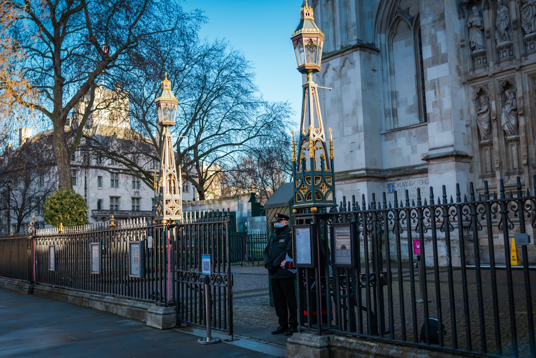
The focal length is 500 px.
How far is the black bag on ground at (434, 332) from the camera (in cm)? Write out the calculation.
Endpoints: (420, 331), (446, 331)
Physical span ~ 29.6 cm
Apparent span = 446 - 420 = 26 px
Depth = focal length * physical span / apparent span = 500 * 29.6 / 26 = 569.2 cm
